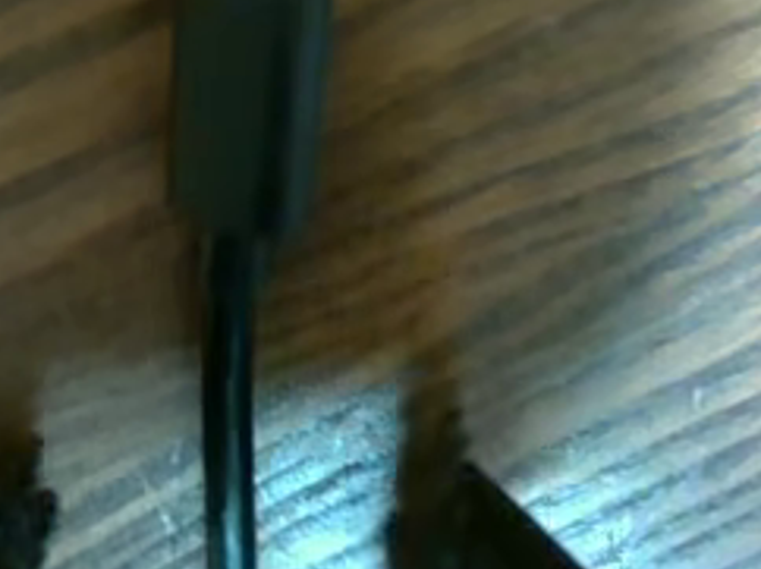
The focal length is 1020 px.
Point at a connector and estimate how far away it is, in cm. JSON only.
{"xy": [256, 7], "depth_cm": 7.8}
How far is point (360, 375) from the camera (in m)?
0.09
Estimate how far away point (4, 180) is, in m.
0.09
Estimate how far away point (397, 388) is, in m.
0.10
